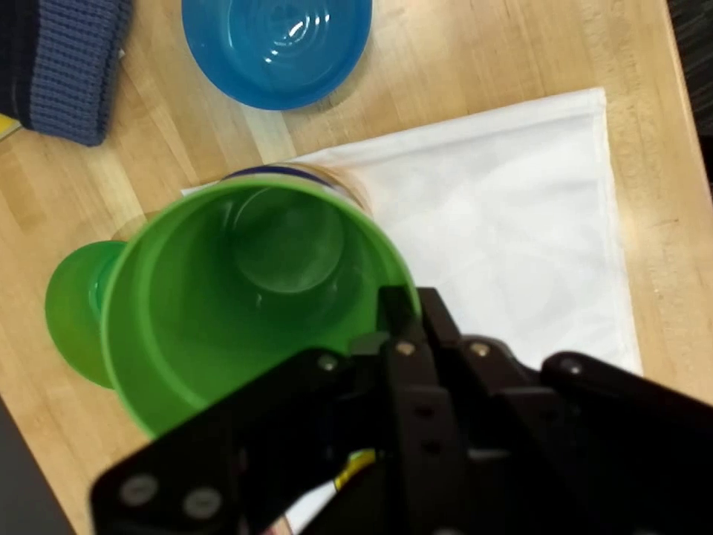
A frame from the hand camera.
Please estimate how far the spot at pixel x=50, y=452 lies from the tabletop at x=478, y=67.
approx 0.49 meters
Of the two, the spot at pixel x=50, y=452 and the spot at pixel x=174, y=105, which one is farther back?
It would be the spot at pixel x=50, y=452.
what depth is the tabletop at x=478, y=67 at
Its depth is about 0.38 meters.
